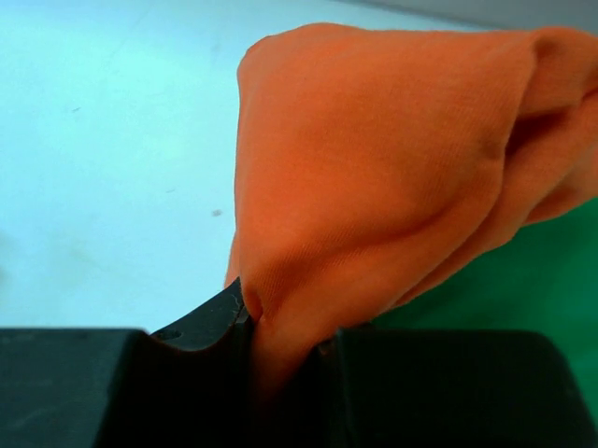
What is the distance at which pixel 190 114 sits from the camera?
360 mm

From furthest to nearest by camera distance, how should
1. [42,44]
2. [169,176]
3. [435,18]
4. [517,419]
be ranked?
[42,44], [169,176], [435,18], [517,419]

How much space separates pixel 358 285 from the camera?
3.03 inches

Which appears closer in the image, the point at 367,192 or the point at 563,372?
the point at 563,372

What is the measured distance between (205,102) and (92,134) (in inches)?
5.35

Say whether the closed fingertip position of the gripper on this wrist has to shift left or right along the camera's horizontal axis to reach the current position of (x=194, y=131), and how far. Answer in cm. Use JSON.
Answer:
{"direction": "left", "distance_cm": 9.6}

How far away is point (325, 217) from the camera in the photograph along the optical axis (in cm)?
7.5

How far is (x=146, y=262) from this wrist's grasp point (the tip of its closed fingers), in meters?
0.26

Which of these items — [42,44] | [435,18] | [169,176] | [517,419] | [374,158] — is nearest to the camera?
[517,419]

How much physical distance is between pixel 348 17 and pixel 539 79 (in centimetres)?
29.2

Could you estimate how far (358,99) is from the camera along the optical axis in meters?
0.07

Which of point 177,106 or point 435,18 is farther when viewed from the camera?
point 177,106

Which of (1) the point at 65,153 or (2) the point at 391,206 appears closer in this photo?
(2) the point at 391,206

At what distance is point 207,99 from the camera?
1.167 feet

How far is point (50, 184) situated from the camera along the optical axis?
1.319ft

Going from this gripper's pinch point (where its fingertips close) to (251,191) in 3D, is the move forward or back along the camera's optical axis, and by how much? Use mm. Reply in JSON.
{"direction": "back", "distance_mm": 65}

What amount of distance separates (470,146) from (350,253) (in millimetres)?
32

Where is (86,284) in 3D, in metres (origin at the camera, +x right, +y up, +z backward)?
(-0.225, -0.058, -0.383)

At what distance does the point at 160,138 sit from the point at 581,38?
35.9 centimetres

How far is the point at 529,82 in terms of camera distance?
0.07 meters

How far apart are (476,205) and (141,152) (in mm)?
363

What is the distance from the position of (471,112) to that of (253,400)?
0.253ft

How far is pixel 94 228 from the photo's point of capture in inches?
15.11

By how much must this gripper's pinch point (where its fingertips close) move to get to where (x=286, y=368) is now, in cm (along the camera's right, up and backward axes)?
(0.4, -1.3, 7.1)

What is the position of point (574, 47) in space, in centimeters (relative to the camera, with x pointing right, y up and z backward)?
(5.5, 3.6, -7.2)

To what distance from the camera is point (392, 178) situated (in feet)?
0.24

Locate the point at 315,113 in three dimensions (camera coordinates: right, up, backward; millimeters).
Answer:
(3, 25, -78)
